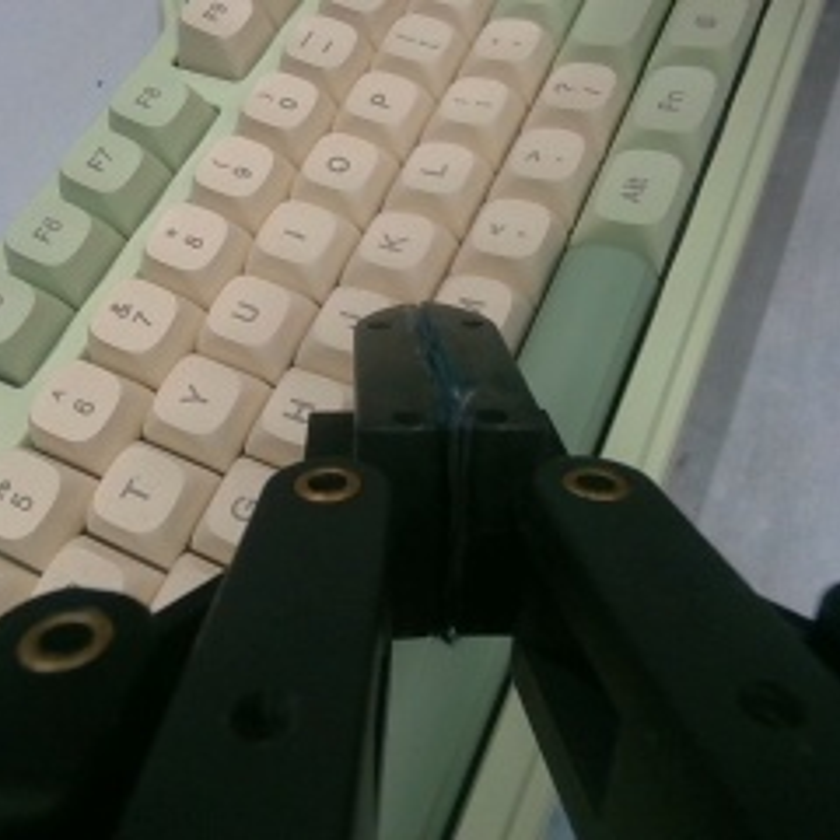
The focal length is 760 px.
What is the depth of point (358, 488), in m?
0.08
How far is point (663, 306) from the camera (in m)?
0.14
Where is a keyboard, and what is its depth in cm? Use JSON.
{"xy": [162, 316], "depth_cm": 13.9}
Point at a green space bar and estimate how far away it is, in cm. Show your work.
Pixel: (582, 316)
Edge pixels: (541, 324), (625, 359)
Apparent size = sqrt((625 - 541)**2 + (359 - 324)**2) = 91 px
Actual size ~ 1.5 cm
Depth = focal length * actual size / apparent size = 760 * 1.5 / 91 = 12.5 cm
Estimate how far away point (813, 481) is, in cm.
13.8
